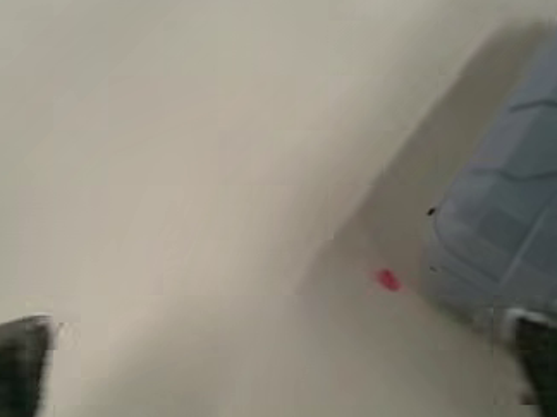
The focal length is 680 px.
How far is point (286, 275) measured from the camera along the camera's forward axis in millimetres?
211

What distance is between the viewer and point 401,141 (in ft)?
0.823

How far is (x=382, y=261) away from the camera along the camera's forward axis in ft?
0.711

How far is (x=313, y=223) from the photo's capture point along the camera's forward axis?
224mm

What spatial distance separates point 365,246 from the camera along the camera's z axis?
0.721ft

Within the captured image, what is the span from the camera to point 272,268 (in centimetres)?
21.2

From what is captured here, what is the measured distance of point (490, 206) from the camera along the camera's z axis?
180mm

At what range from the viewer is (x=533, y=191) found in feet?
0.599
